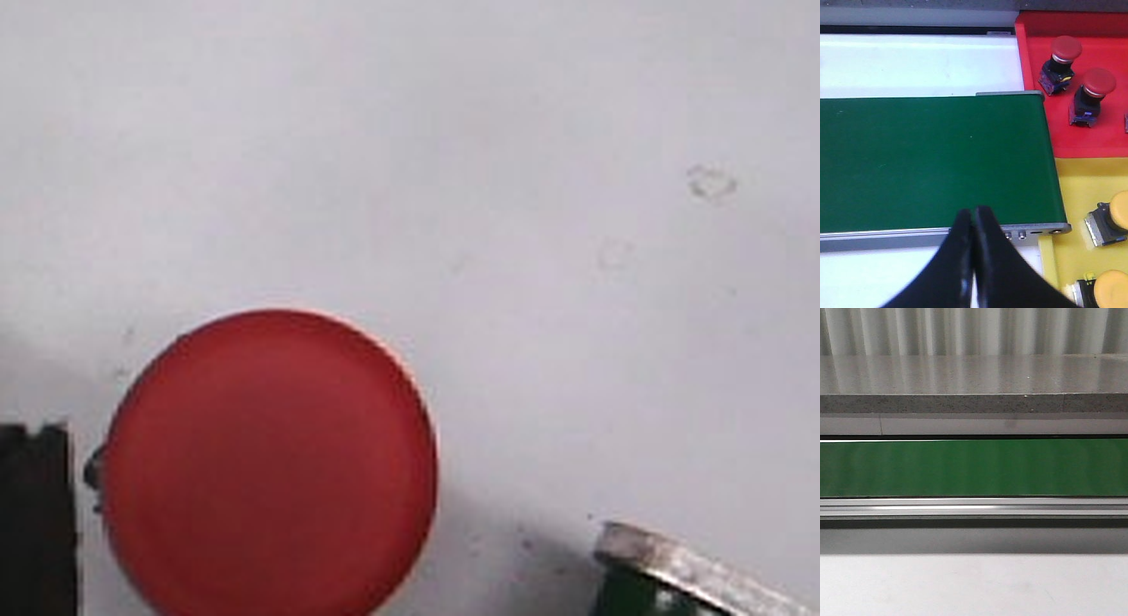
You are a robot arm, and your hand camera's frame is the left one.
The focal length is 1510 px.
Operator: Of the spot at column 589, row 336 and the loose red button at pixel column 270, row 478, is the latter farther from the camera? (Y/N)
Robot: N.
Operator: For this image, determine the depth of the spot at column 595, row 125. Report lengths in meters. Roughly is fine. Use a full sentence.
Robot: The z-distance from the camera to the spot at column 595, row 125 is 0.27 m.
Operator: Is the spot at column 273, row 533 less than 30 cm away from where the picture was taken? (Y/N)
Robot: Y.
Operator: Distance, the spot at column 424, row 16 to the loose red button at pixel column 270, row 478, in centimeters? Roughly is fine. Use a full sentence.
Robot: From the spot at column 424, row 16 to the loose red button at pixel column 270, row 478 it is 12 cm.
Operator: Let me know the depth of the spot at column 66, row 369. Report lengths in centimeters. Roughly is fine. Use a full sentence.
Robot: Measured from the camera, the spot at column 66, row 369 is 25 cm away.
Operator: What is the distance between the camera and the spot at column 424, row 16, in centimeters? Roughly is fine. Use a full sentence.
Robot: Seen from the camera, the spot at column 424, row 16 lies at a depth of 27 cm.
